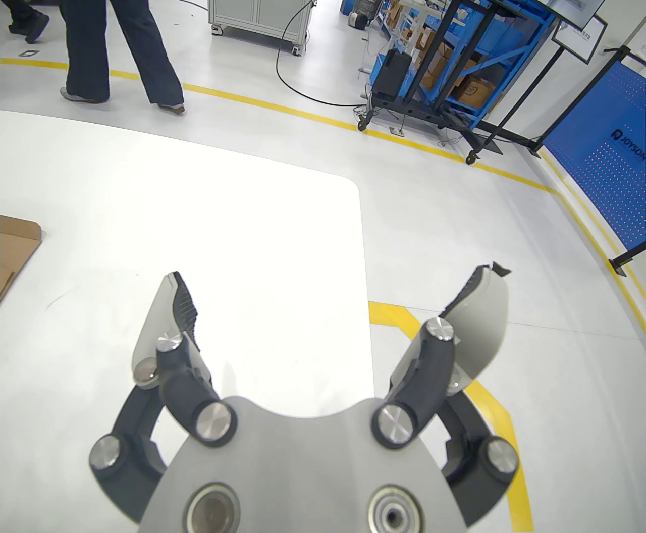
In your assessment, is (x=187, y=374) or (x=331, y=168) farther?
(x=331, y=168)

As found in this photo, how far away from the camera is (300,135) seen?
160.5 centimetres

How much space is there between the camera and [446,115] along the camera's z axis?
1936 millimetres

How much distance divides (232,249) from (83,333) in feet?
0.564

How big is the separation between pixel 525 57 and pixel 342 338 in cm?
297.8

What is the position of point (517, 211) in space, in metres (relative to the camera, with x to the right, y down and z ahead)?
(1.528, -0.351, 1.719)

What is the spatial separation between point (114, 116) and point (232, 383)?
1772 mm

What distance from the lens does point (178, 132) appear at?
53.34 inches

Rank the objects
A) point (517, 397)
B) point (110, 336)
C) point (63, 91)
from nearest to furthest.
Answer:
point (110, 336) < point (517, 397) < point (63, 91)

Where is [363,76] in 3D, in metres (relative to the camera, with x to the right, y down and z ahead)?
(0.551, -1.970, 2.533)

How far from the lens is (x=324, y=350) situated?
27.8 cm

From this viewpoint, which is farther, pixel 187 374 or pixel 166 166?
pixel 166 166

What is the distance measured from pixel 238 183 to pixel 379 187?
1.256 m

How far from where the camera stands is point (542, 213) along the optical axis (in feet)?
5.977

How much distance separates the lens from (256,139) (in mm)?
1474

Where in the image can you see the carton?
[15,247]

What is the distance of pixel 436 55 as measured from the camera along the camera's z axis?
211.3 cm

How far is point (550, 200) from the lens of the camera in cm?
199.8
